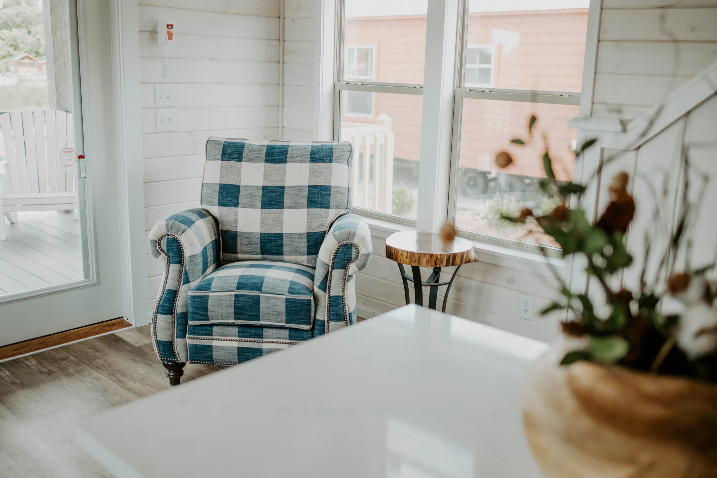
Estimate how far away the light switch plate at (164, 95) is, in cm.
334.4
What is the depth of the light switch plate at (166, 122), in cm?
336.7
